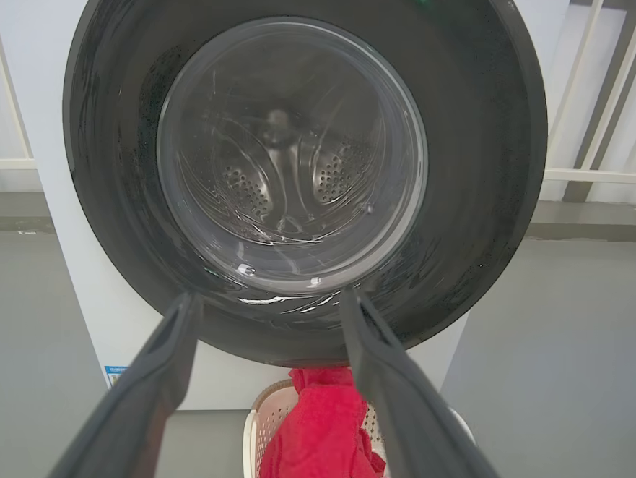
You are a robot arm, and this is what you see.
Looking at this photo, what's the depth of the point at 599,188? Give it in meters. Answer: About 1.415 meters
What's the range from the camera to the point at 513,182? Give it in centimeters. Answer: About 33.3 centimeters
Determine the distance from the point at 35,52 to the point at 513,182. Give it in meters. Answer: About 0.460 meters
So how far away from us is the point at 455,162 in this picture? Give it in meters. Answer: About 0.367 meters
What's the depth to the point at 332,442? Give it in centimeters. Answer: About 41.0 centimeters
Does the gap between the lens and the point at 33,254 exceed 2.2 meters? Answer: No
